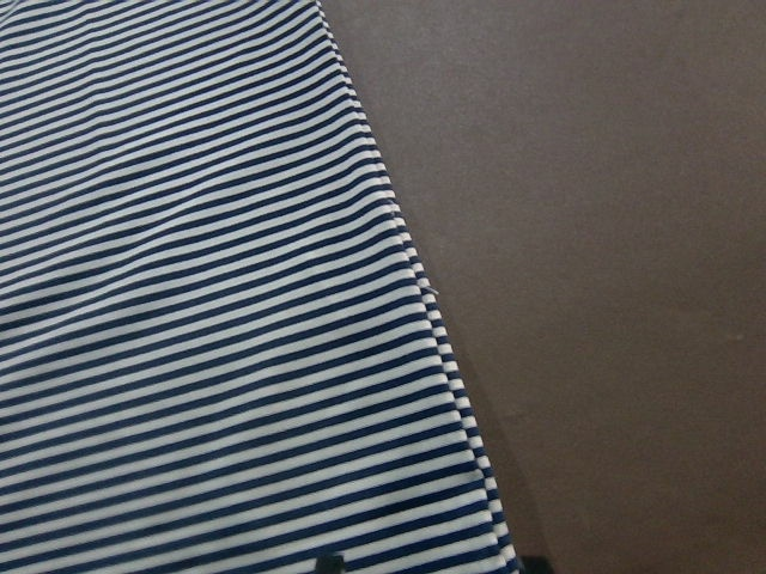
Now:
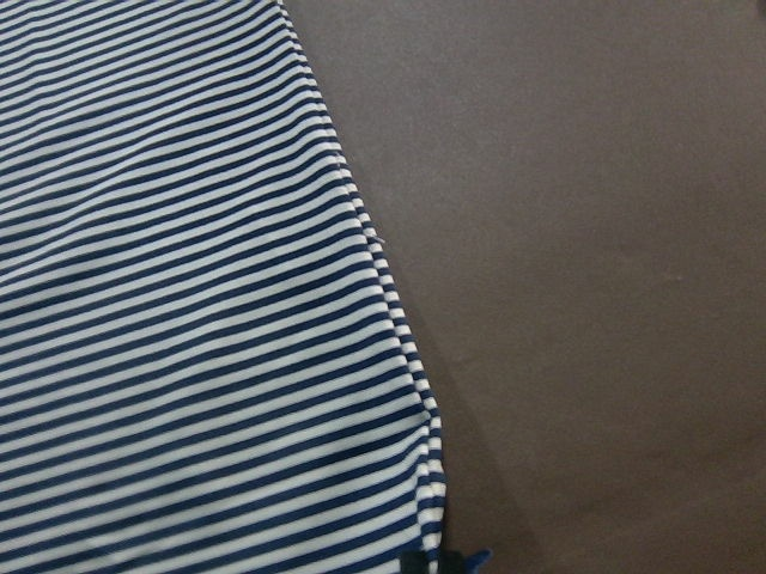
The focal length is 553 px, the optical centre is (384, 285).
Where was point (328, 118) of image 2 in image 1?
[382, 166]
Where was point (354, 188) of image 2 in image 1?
[408, 237]
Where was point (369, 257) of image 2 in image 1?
[422, 309]
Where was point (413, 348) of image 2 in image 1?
[467, 403]
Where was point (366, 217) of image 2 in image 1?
[420, 266]
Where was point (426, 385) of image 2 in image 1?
[480, 443]
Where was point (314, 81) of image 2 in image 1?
[368, 128]
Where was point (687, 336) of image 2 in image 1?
[747, 399]
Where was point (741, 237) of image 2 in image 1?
out of view
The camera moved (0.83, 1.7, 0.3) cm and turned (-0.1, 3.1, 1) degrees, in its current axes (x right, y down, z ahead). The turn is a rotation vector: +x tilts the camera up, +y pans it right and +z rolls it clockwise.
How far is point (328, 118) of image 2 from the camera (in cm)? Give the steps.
Match in image 1: (382, 166)
Lens distortion: small
Corrected for the turn = (382, 166) rotated by (0.1, -3.1, -1) degrees = (350, 165)
Shift in y = 165 - 118 = 47 px
Pixels from centre = 165 - 285 = -120 px
Depth = (focal length * move down - pixels from centre * move ahead) / shift = (553 * 1.7 - (-120) * 0.3) / 47 = (940.1 - (-36)) / 47 = 976.1 / 47 = 20.8 cm
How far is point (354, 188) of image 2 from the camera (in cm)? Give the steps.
Match in image 1: (408, 237)
Lens distortion: small
Corrected for the turn = (408, 237) rotated by (0.1, -3.1, -1) degrees = (377, 236)
Shift in y = 236 - 188 = 48 px
Pixels from centre = 236 - 285 = -49 px
Depth = (focal length * move down - pixels from centre * move ahead) / shift = (553 * 1.7 - (-49) * 0.3) / 48 = (940.1 - (-14.7)) / 48 = 954.8 / 48 = 19.9 cm
